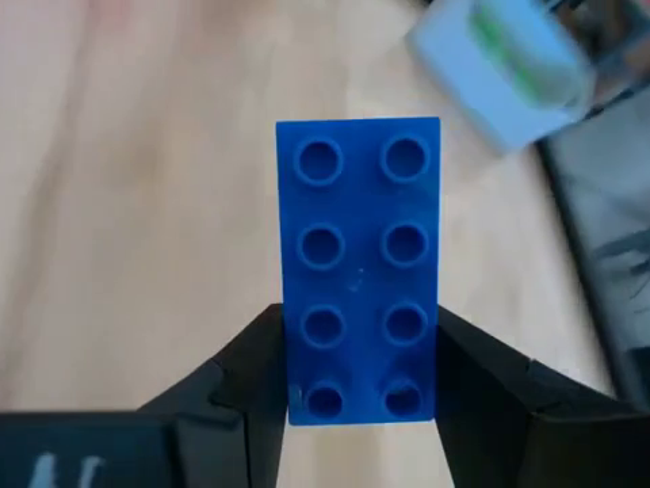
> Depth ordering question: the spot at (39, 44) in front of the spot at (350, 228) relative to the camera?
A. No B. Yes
A
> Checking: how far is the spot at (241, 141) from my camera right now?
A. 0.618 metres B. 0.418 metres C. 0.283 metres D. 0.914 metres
C
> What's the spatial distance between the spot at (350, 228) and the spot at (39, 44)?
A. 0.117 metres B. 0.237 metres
B
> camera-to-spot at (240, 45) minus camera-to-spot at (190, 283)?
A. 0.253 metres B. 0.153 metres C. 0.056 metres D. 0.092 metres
D
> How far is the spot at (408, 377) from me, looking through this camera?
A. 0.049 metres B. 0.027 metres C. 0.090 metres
C
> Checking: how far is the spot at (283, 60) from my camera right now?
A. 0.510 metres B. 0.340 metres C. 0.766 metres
B
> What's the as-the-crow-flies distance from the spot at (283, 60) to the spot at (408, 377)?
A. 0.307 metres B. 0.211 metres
A
